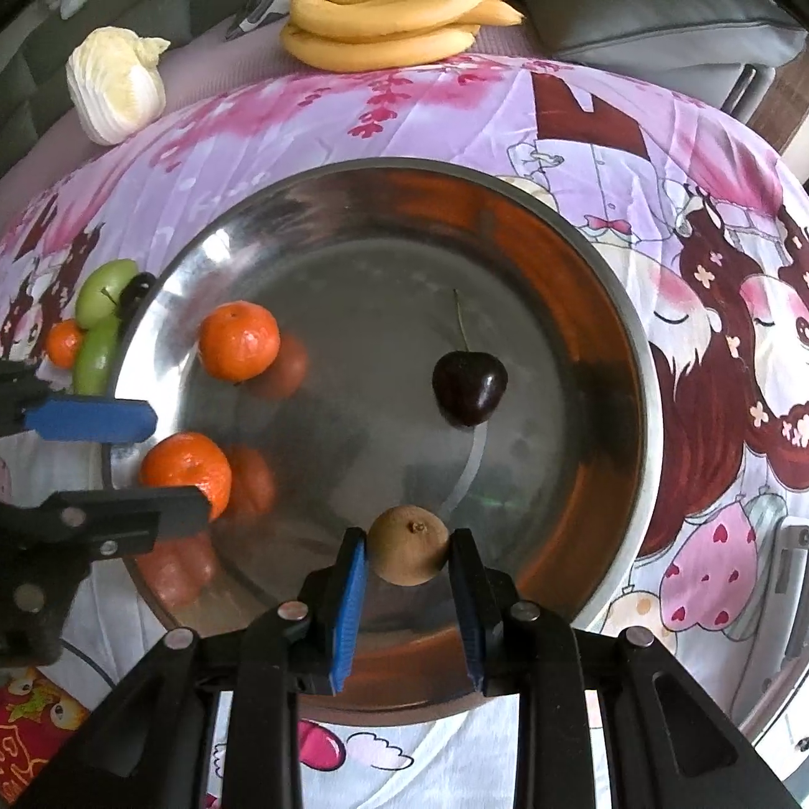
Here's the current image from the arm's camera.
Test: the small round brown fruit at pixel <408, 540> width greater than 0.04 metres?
No
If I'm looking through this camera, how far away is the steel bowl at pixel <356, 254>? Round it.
0.17 metres
